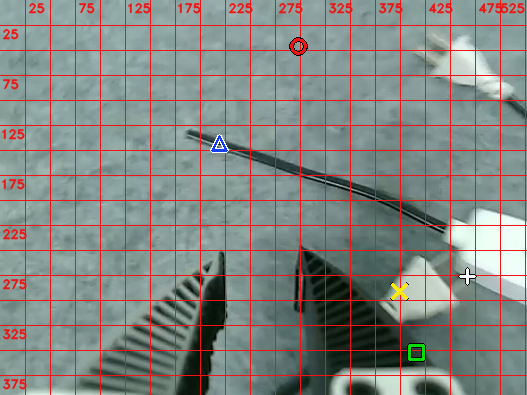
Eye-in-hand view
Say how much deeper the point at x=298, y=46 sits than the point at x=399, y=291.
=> I'd say 2.7 inches.
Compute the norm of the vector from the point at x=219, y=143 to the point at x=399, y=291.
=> About 4.4 inches.
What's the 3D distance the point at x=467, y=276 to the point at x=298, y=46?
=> approx 6.1 inches
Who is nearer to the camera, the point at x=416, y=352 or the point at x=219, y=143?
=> Pretty sure it's the point at x=416, y=352.
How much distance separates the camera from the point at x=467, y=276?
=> Depth: 7.5 inches.
